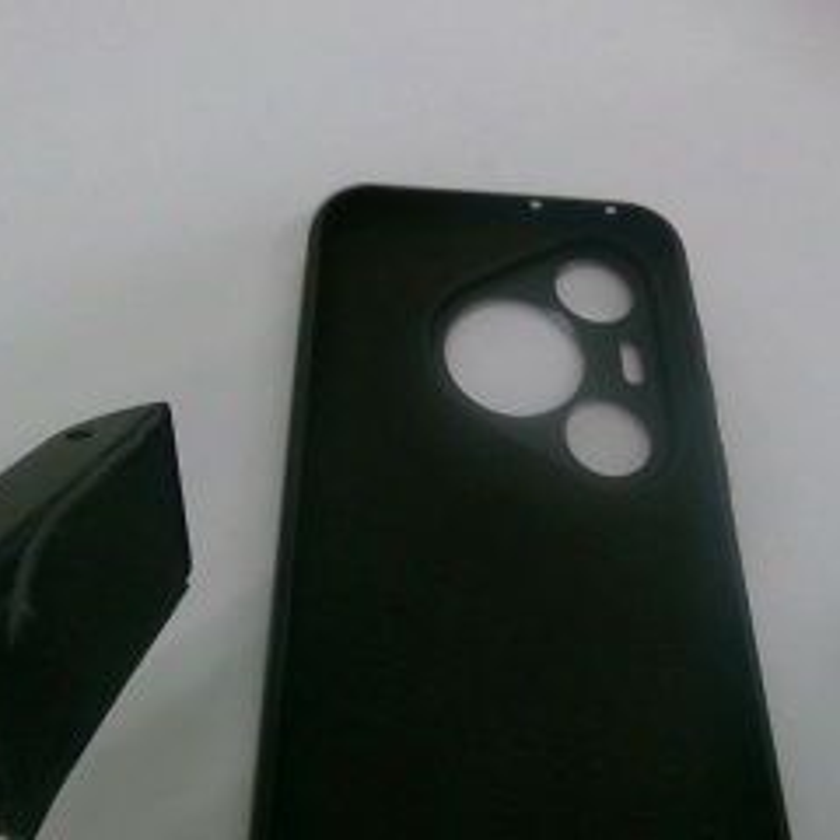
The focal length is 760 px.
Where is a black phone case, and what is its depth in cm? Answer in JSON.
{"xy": [516, 694], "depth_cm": 12.4}
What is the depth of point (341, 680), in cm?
12.1
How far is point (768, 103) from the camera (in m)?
0.21
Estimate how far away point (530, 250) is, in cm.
16.8
